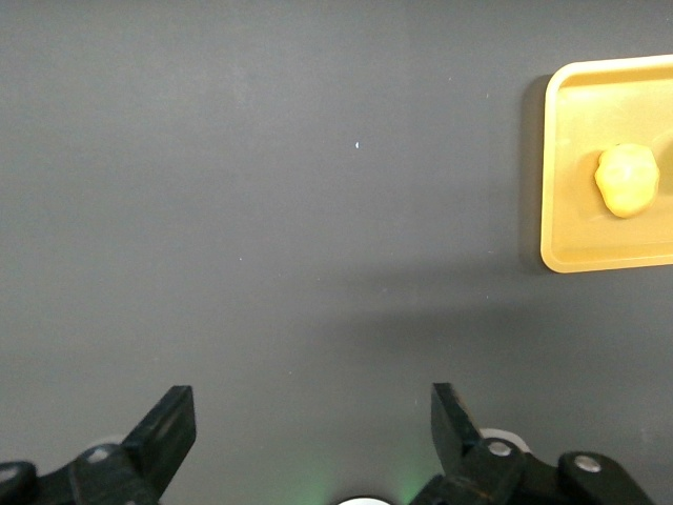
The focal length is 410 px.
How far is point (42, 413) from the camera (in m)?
0.602
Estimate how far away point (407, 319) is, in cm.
58.3
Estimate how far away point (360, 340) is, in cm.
58.9
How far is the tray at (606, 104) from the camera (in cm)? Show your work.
Real size ≈ 26.5 cm
Edge pixels: (606, 60), (606, 268)
Apparent size = 268 − 60 = 208 px
Depth = focal length × real size / apparent size = 410 × 26.5 / 208 = 52.2 cm
